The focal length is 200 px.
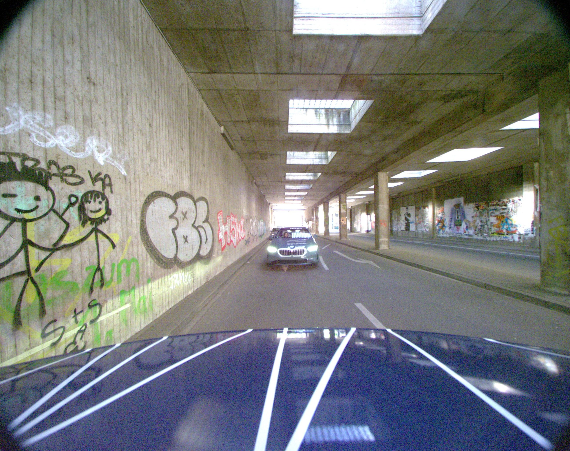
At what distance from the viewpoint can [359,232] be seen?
35.6m

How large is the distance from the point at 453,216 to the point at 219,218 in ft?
58.9

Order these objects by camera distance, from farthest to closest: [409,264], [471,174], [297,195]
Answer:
1. [297,195]
2. [471,174]
3. [409,264]

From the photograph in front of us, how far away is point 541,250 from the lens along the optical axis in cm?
384

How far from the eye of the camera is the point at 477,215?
1380 centimetres

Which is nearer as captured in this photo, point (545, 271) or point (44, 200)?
point (44, 200)

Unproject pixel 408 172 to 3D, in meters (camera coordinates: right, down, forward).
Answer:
(7.75, -3.51, 12.67)

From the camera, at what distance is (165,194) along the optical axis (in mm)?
3646

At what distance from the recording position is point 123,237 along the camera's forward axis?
265cm

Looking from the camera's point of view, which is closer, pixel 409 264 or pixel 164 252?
pixel 164 252

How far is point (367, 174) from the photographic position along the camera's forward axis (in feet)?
38.3

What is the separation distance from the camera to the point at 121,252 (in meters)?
2.63

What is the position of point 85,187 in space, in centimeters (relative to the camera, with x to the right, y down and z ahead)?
(-218, -44, 218)

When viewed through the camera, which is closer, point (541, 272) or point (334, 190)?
point (541, 272)

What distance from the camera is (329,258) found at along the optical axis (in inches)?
387

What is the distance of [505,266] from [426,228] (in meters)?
12.9

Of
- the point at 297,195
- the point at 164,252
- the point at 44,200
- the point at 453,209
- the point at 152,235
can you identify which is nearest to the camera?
the point at 44,200

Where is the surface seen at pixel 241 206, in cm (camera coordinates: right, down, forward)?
(-226, -111, 1019)

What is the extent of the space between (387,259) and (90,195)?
9309 mm

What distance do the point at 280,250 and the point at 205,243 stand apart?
8.78 feet

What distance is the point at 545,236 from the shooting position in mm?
3794

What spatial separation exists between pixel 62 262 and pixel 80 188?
0.76 meters

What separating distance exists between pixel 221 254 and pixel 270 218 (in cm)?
2437
